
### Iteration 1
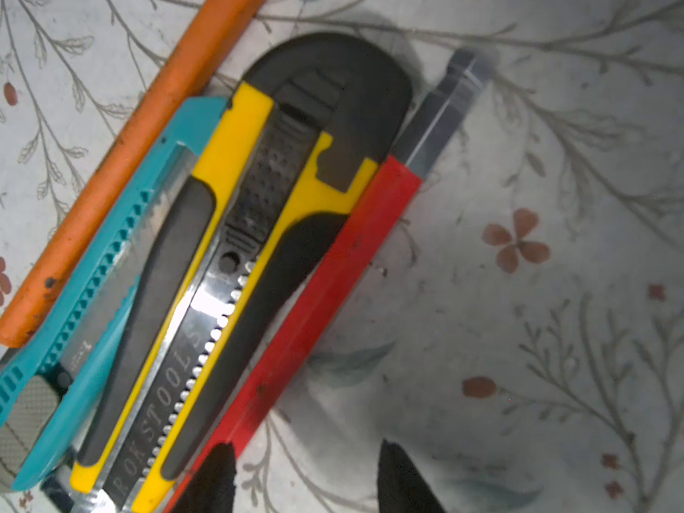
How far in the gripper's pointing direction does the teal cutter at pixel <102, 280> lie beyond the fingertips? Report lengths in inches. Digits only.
1.6

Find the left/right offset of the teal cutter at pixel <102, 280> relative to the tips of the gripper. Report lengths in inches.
left 2.5

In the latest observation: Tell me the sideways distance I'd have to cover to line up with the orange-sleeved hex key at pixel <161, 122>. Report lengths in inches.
left 1.6


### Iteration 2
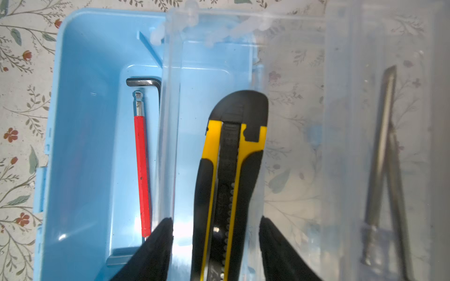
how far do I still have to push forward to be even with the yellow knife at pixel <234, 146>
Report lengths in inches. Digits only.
0.9

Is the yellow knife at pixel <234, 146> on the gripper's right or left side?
right


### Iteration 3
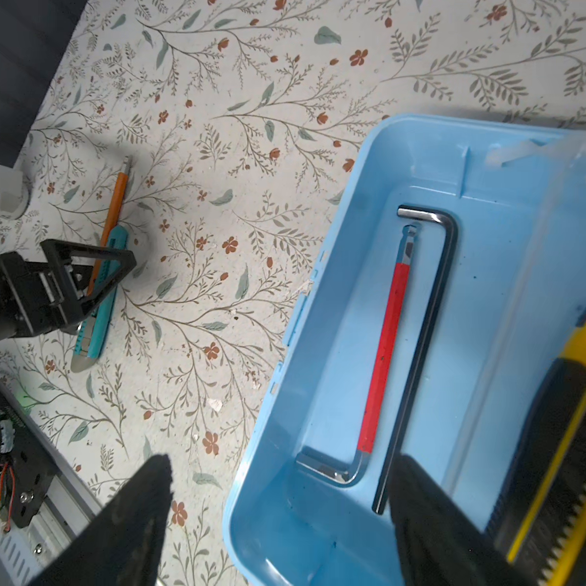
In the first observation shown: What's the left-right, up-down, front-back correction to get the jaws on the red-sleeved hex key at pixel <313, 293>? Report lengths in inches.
right 0.1, up 1.3 and forward 0.8


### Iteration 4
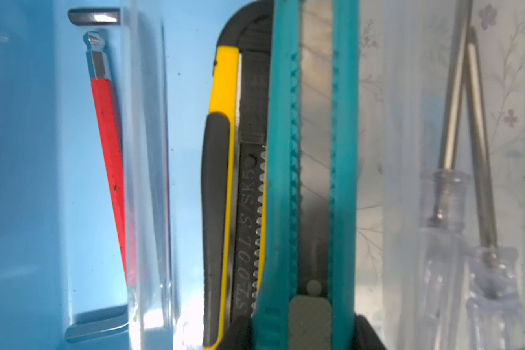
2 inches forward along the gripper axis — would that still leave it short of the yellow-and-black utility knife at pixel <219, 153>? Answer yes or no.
No.

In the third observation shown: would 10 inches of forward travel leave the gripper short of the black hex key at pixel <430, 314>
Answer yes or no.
No.

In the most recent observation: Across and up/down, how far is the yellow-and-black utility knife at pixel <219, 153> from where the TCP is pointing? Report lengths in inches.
left 1.2 and up 1.9

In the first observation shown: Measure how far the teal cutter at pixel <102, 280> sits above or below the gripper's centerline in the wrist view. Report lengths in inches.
up 1.0

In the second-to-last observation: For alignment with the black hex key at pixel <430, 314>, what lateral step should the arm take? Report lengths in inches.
right 4.2

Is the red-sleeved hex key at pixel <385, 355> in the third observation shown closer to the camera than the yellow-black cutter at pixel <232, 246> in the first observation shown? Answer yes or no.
No.

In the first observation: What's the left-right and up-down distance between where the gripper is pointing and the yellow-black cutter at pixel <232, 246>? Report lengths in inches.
left 0.7 and up 1.8

